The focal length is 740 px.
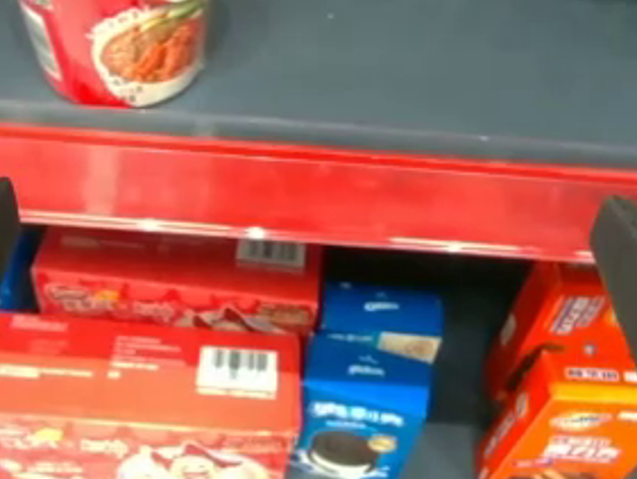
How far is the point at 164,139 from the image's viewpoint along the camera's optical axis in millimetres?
298

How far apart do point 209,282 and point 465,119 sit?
0.302 metres

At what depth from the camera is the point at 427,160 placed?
314mm

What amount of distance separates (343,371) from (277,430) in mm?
78

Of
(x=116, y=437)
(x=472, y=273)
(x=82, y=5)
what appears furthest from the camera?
(x=472, y=273)

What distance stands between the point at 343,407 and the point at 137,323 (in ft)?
0.545

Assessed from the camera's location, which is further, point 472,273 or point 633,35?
point 472,273

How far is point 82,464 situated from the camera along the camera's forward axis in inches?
21.10

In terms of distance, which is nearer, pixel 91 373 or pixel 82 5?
pixel 82 5

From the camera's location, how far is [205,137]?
1.018 feet

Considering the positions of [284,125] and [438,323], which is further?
[438,323]

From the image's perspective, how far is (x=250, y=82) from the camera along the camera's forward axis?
0.327 meters

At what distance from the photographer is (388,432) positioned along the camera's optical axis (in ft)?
1.897

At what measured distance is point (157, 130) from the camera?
1.008 ft

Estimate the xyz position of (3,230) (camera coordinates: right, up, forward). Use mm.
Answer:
(-51, 2, 118)

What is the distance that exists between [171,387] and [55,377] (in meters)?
0.081

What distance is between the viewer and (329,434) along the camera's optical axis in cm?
58.9

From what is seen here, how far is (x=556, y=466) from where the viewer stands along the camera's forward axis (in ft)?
2.024

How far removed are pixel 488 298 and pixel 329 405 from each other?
0.282 m

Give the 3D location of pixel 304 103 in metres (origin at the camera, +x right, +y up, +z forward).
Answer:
(-0.006, 0.058, 0.321)

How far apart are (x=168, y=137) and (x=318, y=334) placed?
310 mm

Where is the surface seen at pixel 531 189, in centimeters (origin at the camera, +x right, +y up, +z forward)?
(8.8, 2.1, 32.0)

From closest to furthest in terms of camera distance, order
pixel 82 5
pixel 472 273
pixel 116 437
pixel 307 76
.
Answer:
pixel 82 5
pixel 307 76
pixel 116 437
pixel 472 273
